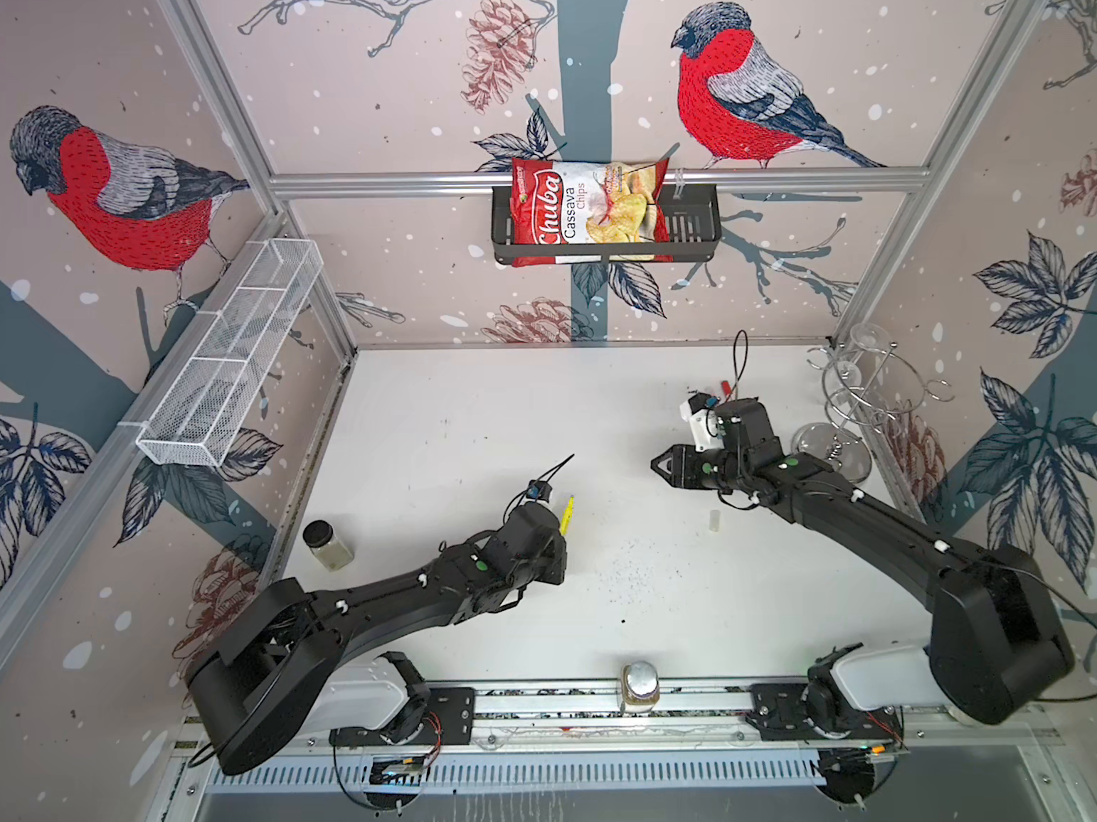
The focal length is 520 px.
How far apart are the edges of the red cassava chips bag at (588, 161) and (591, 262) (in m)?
0.17
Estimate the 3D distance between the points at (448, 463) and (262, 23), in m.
0.78
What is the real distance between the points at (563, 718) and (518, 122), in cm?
95.9
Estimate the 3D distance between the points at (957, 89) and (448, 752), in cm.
128.6
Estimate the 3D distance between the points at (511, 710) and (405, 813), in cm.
17.7
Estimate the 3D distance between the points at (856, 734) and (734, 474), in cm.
40.7
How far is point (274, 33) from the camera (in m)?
0.78
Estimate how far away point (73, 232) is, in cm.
60.4
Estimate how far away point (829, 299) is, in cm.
118.7
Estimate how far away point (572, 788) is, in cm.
69.7
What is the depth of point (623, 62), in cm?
84.0
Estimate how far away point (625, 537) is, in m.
0.93
